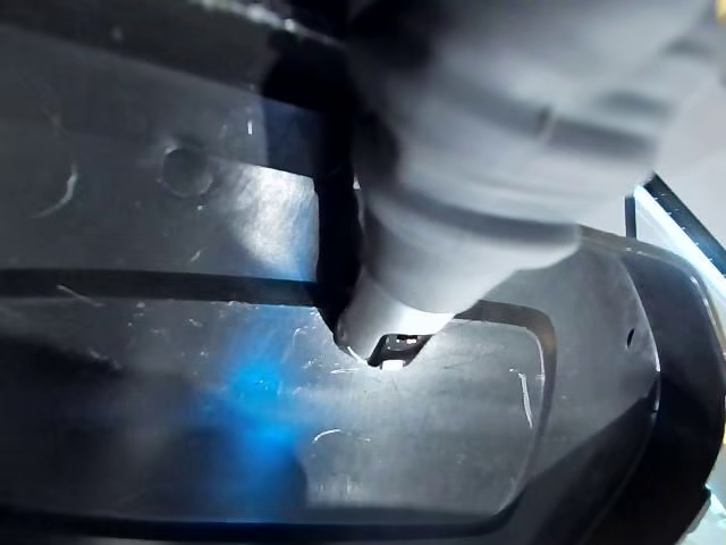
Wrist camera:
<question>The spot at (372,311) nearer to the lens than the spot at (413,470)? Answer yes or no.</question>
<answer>Yes</answer>
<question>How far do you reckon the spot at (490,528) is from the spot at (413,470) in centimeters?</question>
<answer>3.8 cm</answer>
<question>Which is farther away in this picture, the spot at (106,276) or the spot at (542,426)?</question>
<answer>The spot at (542,426)</answer>
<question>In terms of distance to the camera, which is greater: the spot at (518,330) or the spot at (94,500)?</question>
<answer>The spot at (518,330)</answer>
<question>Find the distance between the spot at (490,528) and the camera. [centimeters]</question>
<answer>11.6 cm</answer>
